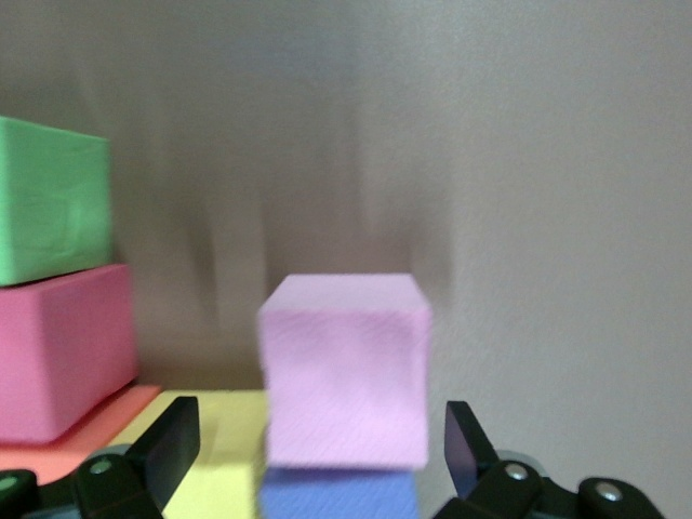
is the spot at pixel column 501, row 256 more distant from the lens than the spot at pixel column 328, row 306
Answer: Yes
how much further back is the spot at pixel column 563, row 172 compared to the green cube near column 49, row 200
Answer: 25mm
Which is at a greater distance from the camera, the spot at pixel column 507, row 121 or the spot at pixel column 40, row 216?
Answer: The spot at pixel column 507, row 121
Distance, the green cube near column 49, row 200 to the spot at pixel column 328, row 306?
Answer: 120mm
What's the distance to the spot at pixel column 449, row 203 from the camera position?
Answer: 194mm
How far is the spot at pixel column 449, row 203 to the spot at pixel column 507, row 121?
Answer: 44mm
